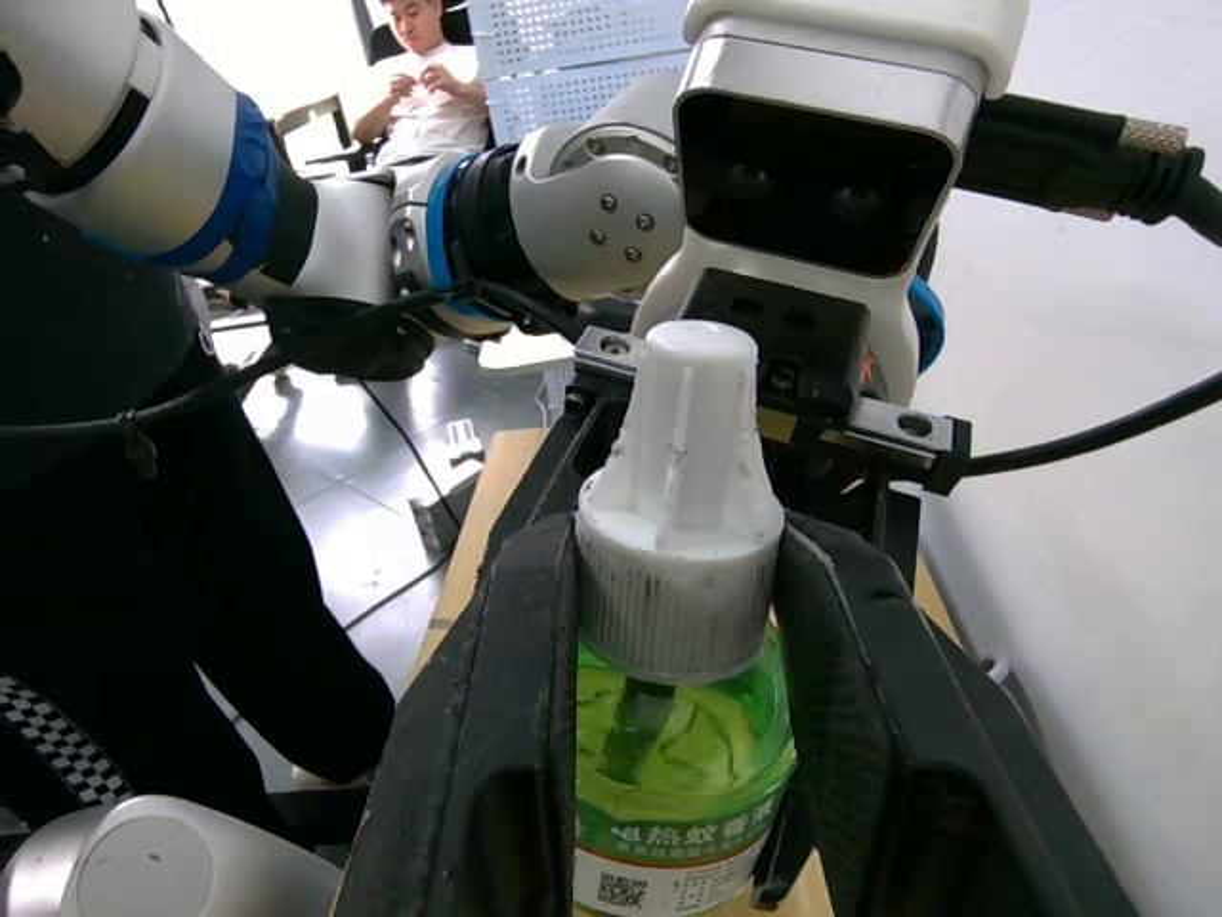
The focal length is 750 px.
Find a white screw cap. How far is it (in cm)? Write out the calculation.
Location: (680, 520)
Endpoints: (652, 678), (714, 323)
Size in pixels = √((714 − 652)² + (678 − 323)²) = 360 px
Actual size ≈ 4.5 cm
Depth = focal length × actual size ÷ size in pixels = 750 × 4.5 ÷ 360 = 9.4 cm
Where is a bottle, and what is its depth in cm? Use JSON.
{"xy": [684, 768], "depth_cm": 10.5}
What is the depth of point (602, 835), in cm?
10.8
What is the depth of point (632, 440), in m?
0.09
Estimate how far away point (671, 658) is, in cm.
9.1
